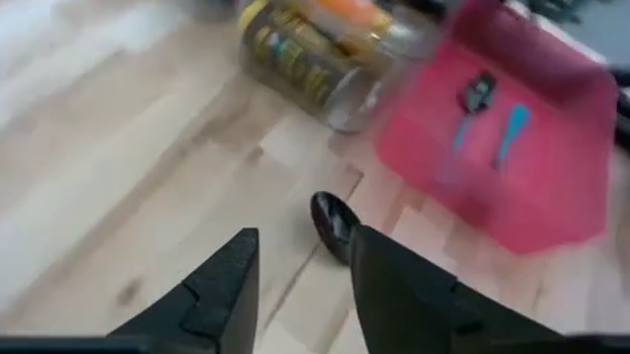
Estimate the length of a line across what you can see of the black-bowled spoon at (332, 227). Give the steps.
True size: about 3.1 cm
Endpoints: (321, 237), (352, 212)
Size in pixels = sqrt((352 - 321)^2 + (237 - 212)^2) = 40 px
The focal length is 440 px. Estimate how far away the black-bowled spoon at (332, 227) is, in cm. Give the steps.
Depth = focal length * true size / size in pixels = 440 * 3.1 / 40 = 34.1 cm
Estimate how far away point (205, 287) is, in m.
0.073
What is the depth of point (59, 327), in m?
0.250
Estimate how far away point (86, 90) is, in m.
0.341
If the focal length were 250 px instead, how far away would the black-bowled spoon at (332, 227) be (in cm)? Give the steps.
Depth = focal length * true size / size in pixels = 250 * 3.1 / 40 = 19.4 cm
